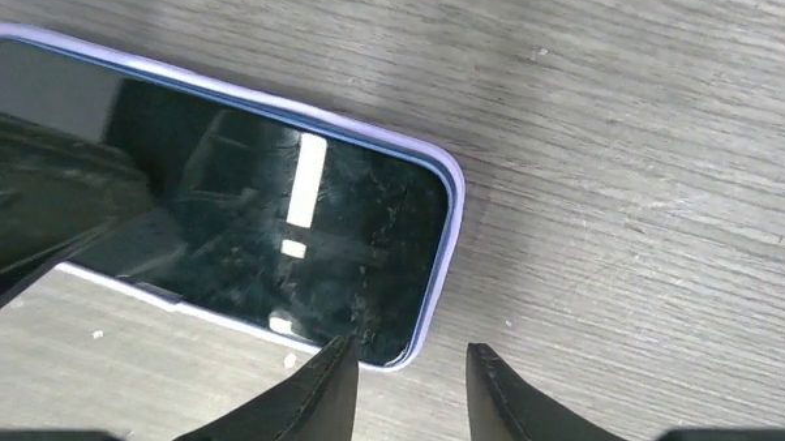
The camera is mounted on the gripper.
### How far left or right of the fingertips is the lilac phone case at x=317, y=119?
Left: 26 millimeters.

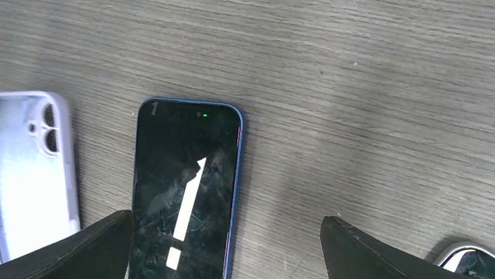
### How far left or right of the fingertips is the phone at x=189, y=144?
Left: 24 millimeters.

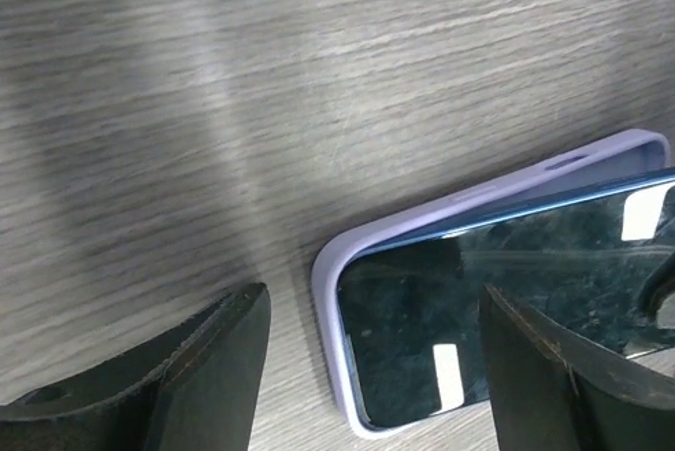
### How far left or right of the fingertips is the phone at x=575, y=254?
Right: 65 millimeters.

